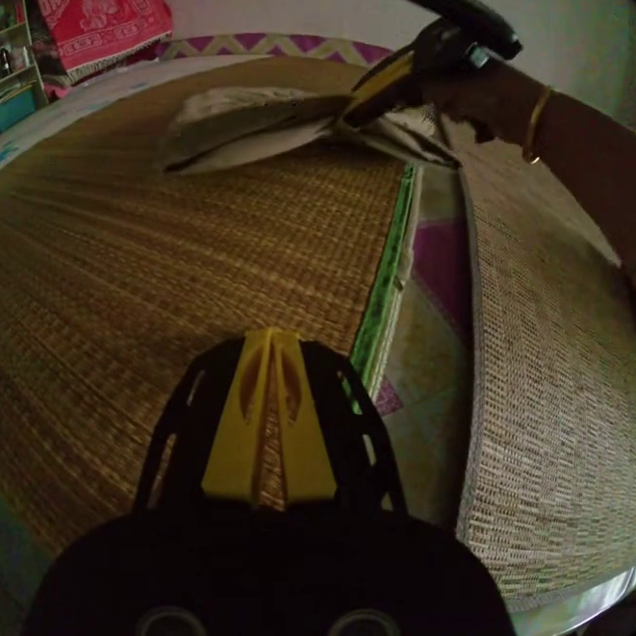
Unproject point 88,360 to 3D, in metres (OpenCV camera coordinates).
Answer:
(-0.173, 0.031, 0.154)

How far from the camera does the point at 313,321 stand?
203 millimetres

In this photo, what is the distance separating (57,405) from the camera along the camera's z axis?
13.2 cm

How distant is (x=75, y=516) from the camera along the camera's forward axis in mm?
99

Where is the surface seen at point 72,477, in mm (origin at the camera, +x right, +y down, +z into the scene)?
(-164, 110, 112)

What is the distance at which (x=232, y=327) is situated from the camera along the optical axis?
19.0 centimetres

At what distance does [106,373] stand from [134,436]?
5.3 centimetres

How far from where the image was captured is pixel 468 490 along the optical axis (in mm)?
163

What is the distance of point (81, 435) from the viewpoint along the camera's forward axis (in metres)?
0.128

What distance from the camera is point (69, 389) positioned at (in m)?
0.141

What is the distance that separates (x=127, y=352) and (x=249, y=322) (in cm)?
9.6

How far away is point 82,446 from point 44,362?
85mm

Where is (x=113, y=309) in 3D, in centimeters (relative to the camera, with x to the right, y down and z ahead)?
(-16.5, -0.9, 17.8)

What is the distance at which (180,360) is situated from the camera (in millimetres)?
170

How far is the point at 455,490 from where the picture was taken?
17.2 centimetres
